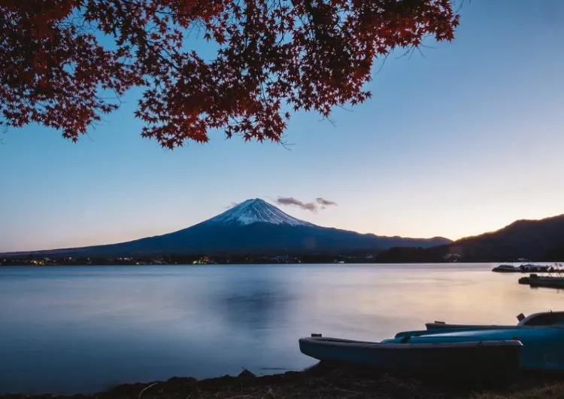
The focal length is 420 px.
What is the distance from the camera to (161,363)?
38.9ft

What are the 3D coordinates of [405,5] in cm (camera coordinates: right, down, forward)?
(143, -224, 484)

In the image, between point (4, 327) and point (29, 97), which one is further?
point (4, 327)

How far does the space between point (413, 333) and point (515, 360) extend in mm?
2656

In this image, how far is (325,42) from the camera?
5754mm

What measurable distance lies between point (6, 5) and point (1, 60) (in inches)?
150

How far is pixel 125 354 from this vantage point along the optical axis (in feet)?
42.8

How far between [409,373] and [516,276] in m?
71.5

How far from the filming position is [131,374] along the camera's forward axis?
416 inches

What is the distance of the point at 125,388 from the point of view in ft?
25.1

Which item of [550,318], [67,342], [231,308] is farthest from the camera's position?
[231,308]

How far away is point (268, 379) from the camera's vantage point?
25.9 feet

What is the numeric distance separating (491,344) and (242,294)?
34.2 metres

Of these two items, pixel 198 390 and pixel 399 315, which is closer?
pixel 198 390

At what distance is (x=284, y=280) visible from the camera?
2689 inches

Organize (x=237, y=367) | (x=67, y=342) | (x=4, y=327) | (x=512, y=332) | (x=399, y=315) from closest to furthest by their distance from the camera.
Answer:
(x=512, y=332), (x=237, y=367), (x=67, y=342), (x=4, y=327), (x=399, y=315)

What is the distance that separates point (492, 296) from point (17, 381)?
33231 mm

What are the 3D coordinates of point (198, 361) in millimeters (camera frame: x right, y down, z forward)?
(-2428, 4736, 12234)

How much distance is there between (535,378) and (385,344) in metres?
2.66

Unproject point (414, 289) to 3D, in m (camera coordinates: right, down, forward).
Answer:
(14.02, 9.49, 44.22)

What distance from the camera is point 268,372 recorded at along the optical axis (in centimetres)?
1079

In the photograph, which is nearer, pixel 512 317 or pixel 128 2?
pixel 128 2

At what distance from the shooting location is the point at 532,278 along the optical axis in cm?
4391
